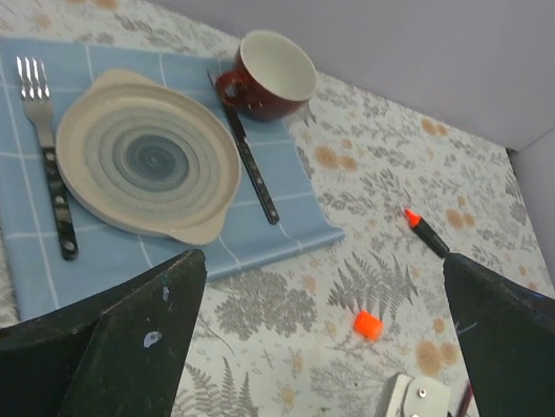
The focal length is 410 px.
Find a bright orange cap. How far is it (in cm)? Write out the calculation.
Location: (367, 325)
Edges: (356, 317), (380, 333)
Span in the image = √((380 - 356)² + (333 - 317)²) = 29 px
Physical span ≈ 3.6 cm
Depth = focal length · physical span / span in the image = 410 · 3.6 / 29 = 50.9 cm
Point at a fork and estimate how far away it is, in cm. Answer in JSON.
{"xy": [47, 157], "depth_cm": 38.8}
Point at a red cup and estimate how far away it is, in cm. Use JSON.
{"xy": [271, 73], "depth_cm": 54.8}
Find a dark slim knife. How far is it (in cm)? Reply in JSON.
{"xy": [252, 162], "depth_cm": 52.3}
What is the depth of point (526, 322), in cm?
8.9
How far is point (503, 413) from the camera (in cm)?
10.0
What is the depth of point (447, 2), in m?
0.613
